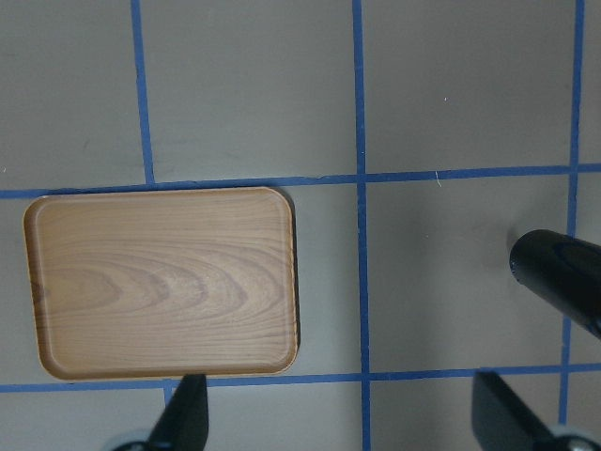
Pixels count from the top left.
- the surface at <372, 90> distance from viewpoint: 486 millimeters
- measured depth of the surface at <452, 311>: 518 millimeters
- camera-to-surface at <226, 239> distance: 507 millimeters
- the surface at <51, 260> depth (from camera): 510 millimeters
